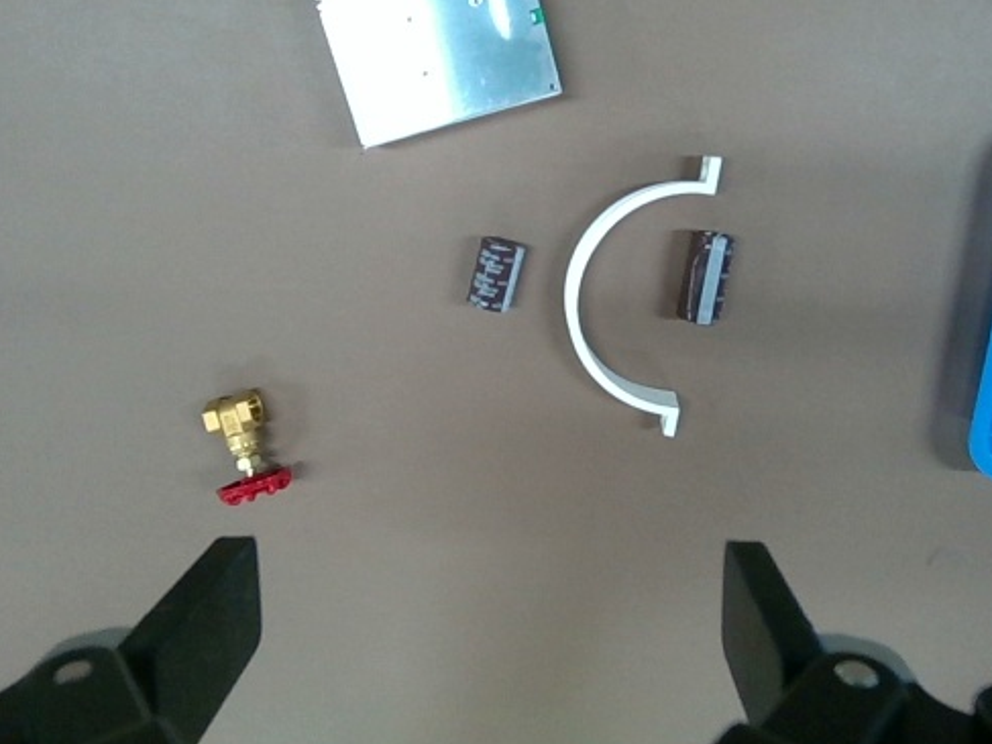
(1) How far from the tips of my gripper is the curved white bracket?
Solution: Roughly 40.7 centimetres.
